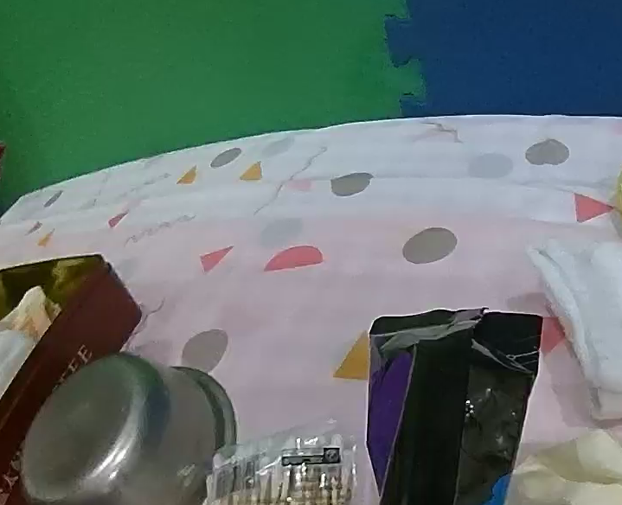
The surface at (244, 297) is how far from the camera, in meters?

0.319m

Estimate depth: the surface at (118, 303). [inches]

13.3in

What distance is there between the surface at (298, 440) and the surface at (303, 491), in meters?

0.021m

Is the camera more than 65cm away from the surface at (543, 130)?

No

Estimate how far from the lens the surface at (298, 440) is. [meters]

0.201m

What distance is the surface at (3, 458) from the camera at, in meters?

0.246m

